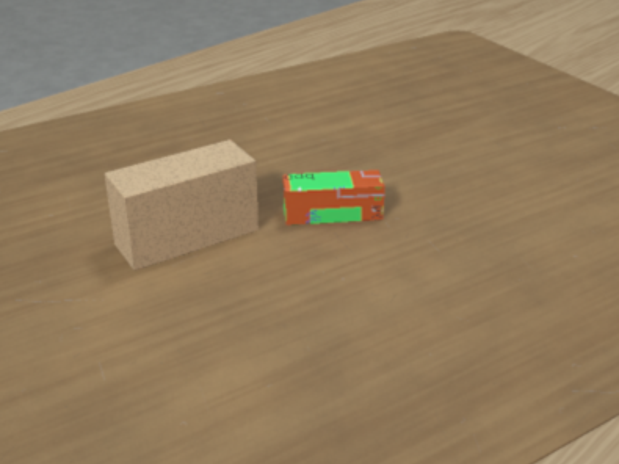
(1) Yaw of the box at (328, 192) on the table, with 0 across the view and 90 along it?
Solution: 6 degrees
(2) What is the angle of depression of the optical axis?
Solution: 33 degrees
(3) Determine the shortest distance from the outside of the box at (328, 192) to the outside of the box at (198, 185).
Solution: 1.6 cm
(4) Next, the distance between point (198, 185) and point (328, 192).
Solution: 7.5 cm
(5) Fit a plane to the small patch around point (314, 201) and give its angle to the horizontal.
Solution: 90 degrees
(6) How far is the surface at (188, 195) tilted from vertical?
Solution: 0 degrees
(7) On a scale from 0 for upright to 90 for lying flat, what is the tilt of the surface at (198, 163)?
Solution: 90 degrees
